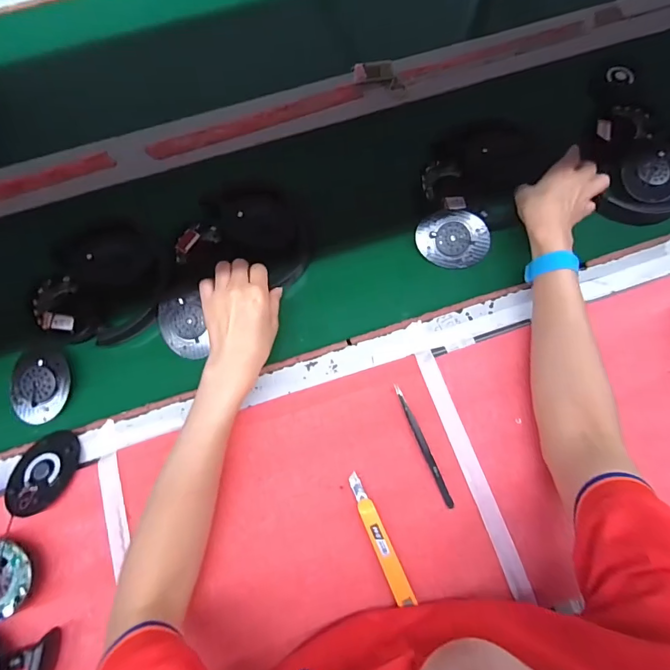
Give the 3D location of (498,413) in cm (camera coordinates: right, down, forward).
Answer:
(17.4, 8.4, 42.5)

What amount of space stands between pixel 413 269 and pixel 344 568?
0.347 m

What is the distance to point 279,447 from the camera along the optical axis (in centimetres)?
42.7

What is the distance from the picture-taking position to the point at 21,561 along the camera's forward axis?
380 mm

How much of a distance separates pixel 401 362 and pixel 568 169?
29.6cm

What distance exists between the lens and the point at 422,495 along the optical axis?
0.412m

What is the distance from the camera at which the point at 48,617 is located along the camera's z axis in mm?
377

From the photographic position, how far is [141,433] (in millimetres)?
442

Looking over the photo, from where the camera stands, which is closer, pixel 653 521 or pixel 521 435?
pixel 653 521

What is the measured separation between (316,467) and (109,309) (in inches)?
11.83

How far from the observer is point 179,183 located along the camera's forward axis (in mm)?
474

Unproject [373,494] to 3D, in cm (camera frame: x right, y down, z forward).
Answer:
(4.0, 16.7, 41.4)

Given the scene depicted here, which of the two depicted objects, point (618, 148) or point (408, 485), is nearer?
point (408, 485)

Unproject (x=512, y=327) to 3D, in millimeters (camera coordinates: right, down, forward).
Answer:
(206, -8, 463)

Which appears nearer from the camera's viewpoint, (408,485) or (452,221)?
(408,485)

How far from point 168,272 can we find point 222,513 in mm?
282

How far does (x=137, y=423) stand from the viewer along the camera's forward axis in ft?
1.461

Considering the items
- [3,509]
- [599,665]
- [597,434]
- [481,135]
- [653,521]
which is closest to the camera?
[599,665]

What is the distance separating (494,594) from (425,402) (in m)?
0.188

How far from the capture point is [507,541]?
39.3cm

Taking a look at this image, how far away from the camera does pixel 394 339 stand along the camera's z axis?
46.6cm

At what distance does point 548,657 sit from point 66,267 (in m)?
0.580

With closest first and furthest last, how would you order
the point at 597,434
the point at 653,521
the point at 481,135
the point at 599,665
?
the point at 599,665 → the point at 653,521 → the point at 597,434 → the point at 481,135
